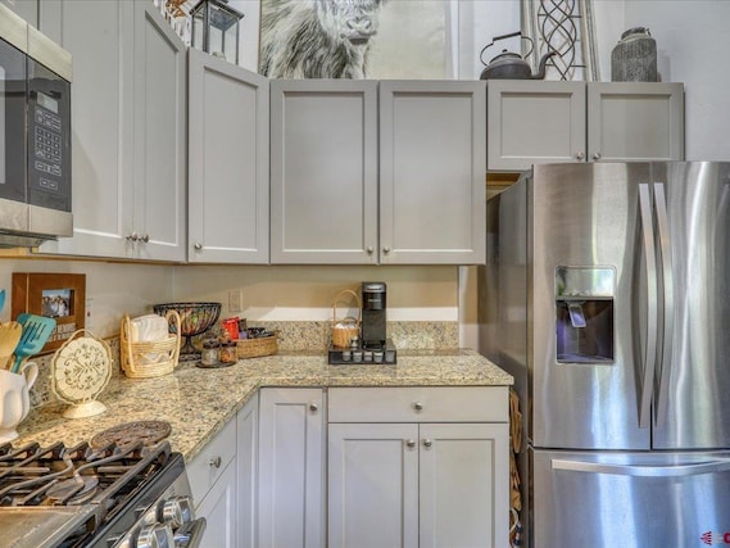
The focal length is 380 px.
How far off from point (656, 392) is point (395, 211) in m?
1.28

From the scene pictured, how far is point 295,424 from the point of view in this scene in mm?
1577

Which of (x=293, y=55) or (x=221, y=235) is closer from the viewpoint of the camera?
(x=221, y=235)

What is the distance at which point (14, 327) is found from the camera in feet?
3.37

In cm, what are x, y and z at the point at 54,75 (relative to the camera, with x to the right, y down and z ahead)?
(-71, -45, 86)

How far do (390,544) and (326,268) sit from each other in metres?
1.34

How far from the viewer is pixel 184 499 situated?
0.81m

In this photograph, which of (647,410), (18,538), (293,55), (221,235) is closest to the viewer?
(18,538)

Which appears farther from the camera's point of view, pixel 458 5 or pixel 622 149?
pixel 458 5

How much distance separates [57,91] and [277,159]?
3.31ft

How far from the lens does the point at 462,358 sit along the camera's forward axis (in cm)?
189

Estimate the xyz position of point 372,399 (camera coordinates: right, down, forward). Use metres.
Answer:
(0.03, 0.53, 1.57)

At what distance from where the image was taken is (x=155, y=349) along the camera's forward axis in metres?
1.62

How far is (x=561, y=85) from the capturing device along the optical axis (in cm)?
181

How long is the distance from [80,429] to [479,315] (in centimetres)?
182

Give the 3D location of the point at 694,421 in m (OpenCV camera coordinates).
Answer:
(1.25, 0.56, 1.40)

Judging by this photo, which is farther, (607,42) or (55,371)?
(607,42)

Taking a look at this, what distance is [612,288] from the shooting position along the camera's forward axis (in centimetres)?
142

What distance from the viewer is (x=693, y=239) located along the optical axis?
4.58 feet

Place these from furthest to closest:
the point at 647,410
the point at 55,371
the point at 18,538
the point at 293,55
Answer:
the point at 293,55 > the point at 647,410 > the point at 55,371 > the point at 18,538

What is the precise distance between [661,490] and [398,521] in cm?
101

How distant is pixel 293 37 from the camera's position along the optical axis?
215 cm

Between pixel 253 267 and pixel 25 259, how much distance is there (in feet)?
3.41
